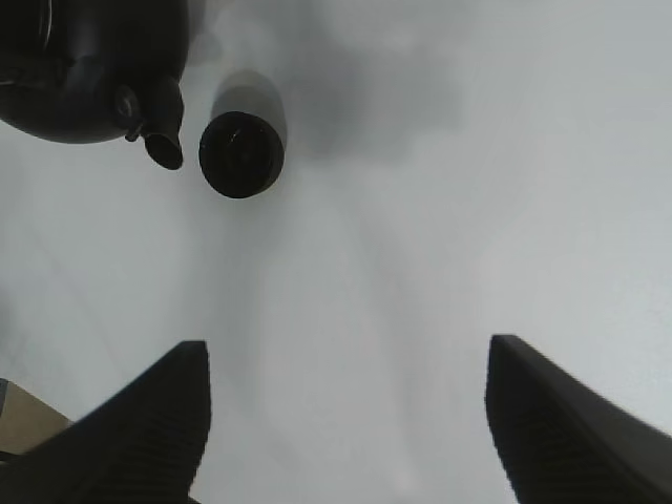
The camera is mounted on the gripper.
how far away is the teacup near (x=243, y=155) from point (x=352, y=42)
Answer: approximately 0.094 meters
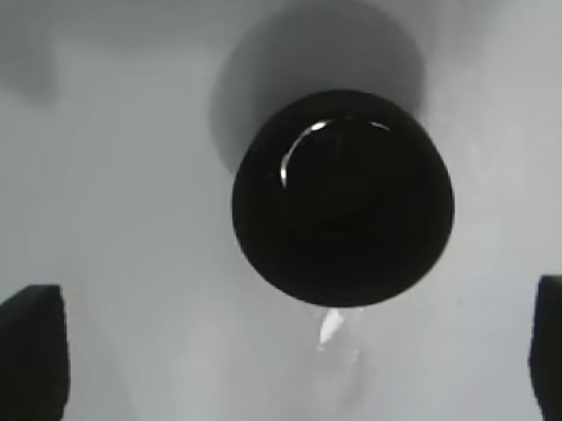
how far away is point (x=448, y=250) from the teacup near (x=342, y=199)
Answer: approximately 0.042 meters
